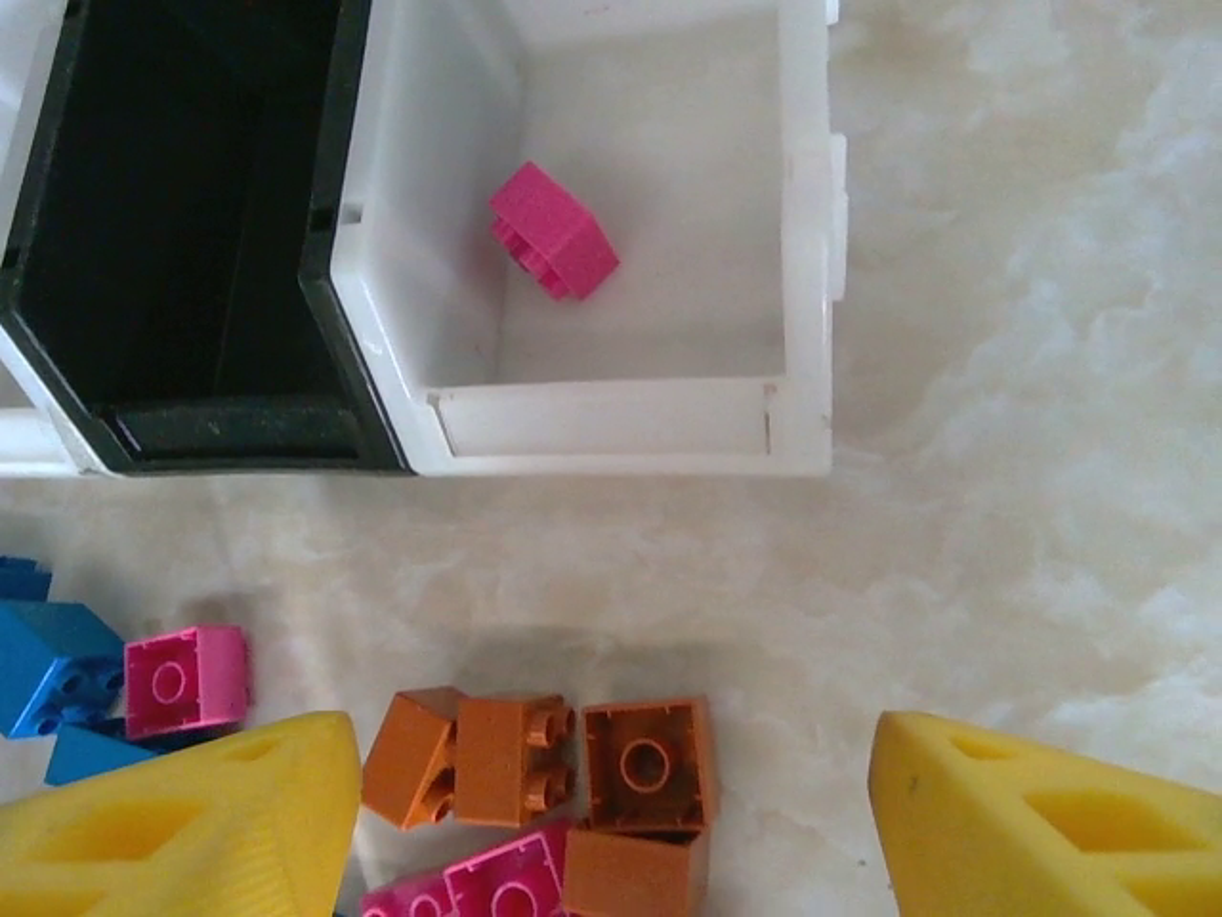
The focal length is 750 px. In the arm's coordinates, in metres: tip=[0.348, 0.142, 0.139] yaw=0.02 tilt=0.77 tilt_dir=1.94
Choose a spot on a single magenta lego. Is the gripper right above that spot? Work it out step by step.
Single magenta lego: pixel (552, 230)
Going straight down, the gripper lands at: (755, 705)
Offset right in the image ≈ -0.048 m
Offset up in the image ≈ 0.138 m
Image right, in the arm's axes = (cos(yaw), sin(yaw)) = (cos(0.02), sin(0.02)) = (1.000, 0.020)
Image up, in the arm's axes = (-sin(yaw), cos(yaw)) = (-0.020, 1.000)
Move = offset right · image right + offset up · image up = -0.048 · (1.000, 0.020) + 0.138 · (-0.020, 1.000) = (-0.051, 0.137) m
Target = tip + move = (0.348, 0.142) + (-0.051, 0.137) = (0.297, 0.279) m
Length of the move = √((-0.051)² + 0.137²) = 0.146 m
Lined up (within 0.02 m)? 0.146 ≥ 0.02, so no
